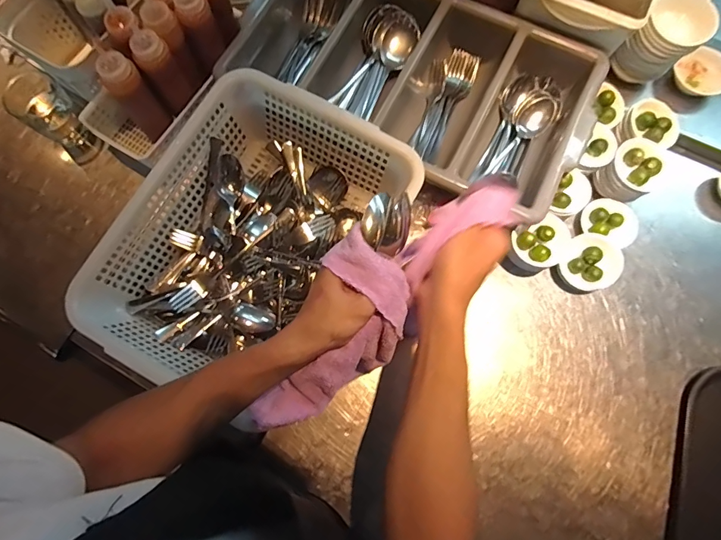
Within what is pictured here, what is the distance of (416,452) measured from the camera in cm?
37.8

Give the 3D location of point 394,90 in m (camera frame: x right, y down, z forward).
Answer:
(0.046, -0.251, 0.584)

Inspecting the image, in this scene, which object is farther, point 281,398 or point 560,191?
point 560,191

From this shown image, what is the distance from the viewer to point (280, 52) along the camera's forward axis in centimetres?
68.0

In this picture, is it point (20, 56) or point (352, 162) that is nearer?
point (352, 162)

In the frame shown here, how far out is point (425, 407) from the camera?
0.39m

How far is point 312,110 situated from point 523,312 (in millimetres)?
406

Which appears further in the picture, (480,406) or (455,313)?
(480,406)

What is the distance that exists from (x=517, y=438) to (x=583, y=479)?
0.304 ft

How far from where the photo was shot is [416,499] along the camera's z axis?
360 millimetres

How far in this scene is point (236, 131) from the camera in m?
0.59

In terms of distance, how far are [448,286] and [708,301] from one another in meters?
0.46

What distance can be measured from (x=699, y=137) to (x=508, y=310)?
0.39m

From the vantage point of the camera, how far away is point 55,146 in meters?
0.65

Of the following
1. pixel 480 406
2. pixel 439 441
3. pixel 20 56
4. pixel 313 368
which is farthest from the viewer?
pixel 20 56

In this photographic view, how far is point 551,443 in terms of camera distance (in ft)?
1.84

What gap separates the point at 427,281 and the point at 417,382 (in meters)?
0.10

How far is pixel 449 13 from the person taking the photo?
627mm

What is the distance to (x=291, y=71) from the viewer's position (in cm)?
65.9

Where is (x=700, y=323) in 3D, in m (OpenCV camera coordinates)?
(0.474, 0.076, 0.609)

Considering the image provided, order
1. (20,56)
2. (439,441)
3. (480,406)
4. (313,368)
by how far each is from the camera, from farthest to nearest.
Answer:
(20,56)
(480,406)
(313,368)
(439,441)

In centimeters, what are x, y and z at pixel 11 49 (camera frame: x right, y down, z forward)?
(-59.2, -37.4, 67.0)

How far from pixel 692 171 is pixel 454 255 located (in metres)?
0.51
